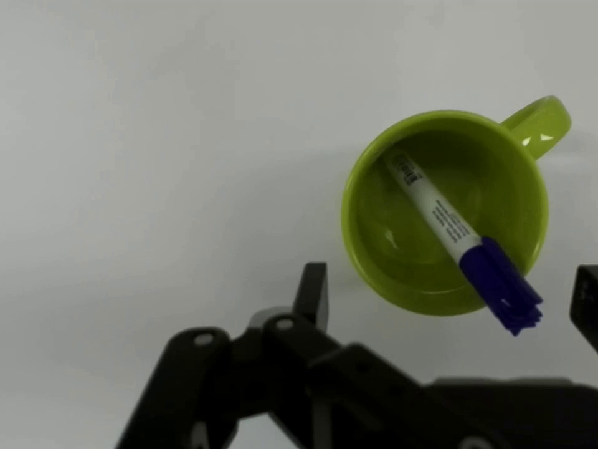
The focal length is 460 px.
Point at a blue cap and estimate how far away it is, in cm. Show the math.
Pixel: (504, 289)
Edge pixels: (471, 248), (533, 326)
Apparent size = √((533 − 471)² + (326 − 248)²) = 100 px
Real size ≈ 4.1 cm
Distance from the camera = focal length × real size ÷ apparent size = 460 × 4.1 ÷ 100 = 18.9 cm
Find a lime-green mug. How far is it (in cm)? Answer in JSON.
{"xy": [504, 211], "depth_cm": 24.0}
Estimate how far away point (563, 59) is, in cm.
27.6
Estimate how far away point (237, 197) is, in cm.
28.4
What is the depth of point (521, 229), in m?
0.214
